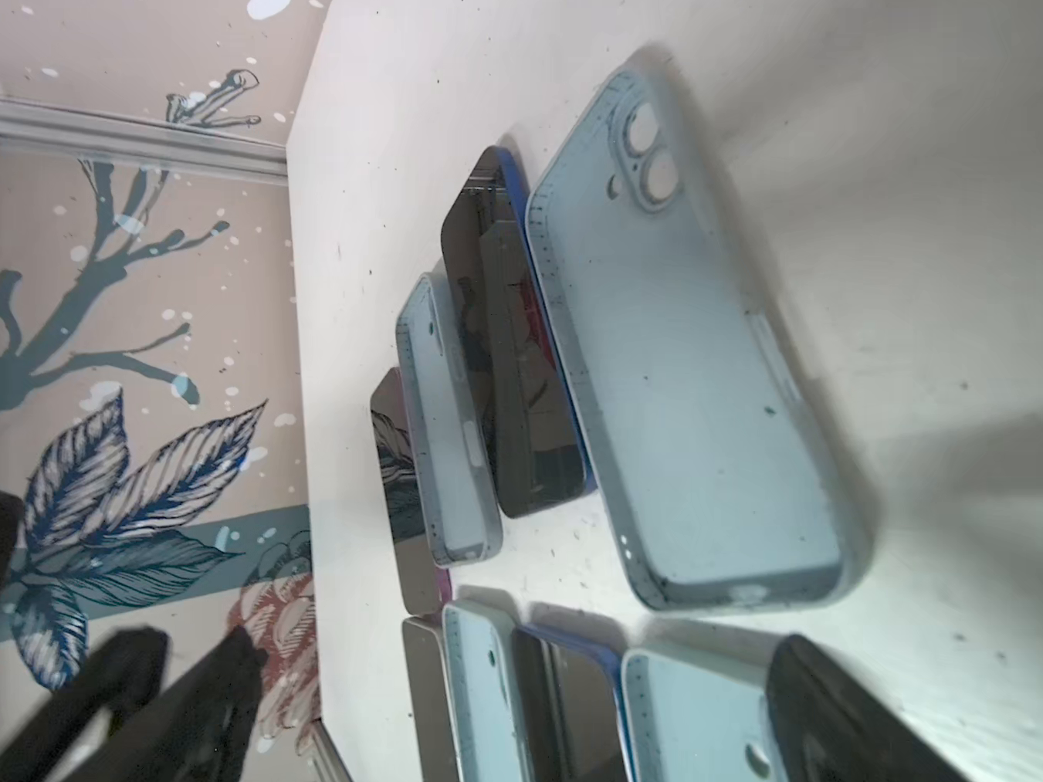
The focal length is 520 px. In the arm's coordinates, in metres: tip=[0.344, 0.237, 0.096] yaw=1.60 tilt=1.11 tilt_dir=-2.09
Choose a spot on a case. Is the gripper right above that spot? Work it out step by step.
Case: at (682, 390)
Where the gripper would land: (776, 572)
Offset right in the image: about -0.029 m
Offset up in the image: about 0.044 m
Image right, in the arm's axes = (cos(yaw), sin(yaw)) = (cos(1.60), sin(1.60)) = (-0.029, 1.000)
Image up, in the arm's axes = (-sin(yaw), cos(yaw)) = (-1.000, -0.029)
Move = offset right * image right + offset up * image up = -0.029 * (-0.029, 1.000) + 0.044 * (-1.000, -0.029) = (-0.043, -0.030) m
Goal = tip + move = (0.344, 0.237) + (-0.043, -0.030) = (0.301, 0.207) m
Distance to move = sqrt((-0.043)^2 + (-0.030)^2) = 0.052 m
Lined up (within 0.02 m)? 0.052 >= 0.02, so no
